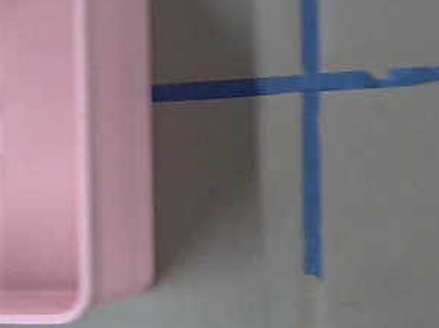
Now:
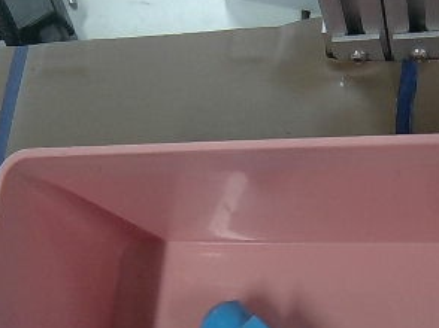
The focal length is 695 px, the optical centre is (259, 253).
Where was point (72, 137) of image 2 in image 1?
out of view
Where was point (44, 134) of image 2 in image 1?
out of view
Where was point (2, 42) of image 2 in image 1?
out of view
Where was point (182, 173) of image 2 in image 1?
out of view
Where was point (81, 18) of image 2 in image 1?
out of view
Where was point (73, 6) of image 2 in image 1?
out of view
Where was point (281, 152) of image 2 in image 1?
out of view
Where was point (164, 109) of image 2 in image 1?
out of view
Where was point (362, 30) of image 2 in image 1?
out of view
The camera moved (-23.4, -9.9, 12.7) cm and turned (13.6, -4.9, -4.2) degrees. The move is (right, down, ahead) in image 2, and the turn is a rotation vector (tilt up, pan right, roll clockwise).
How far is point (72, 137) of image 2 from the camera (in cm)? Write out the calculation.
Match in image 1: out of view, so can't triangulate
Depth by eye ≈ 42.0 cm
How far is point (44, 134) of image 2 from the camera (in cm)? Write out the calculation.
Match in image 1: out of view, so can't triangulate
Depth by eye ≈ 42.7 cm
